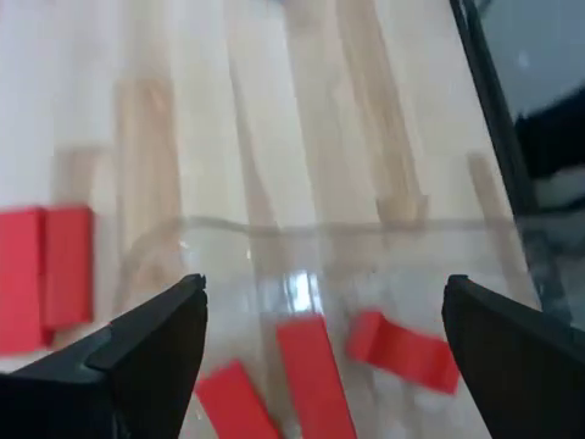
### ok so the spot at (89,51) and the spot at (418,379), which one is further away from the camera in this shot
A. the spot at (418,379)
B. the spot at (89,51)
B. the spot at (89,51)

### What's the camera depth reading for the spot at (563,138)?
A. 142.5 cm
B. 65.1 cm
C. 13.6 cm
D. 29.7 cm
D. 29.7 cm

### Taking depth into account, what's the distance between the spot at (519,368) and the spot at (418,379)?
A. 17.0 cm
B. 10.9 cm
A. 17.0 cm

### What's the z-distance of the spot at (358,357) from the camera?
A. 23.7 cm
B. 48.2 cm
A. 23.7 cm

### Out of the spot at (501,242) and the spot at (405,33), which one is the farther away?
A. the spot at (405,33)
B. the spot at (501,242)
A. the spot at (405,33)

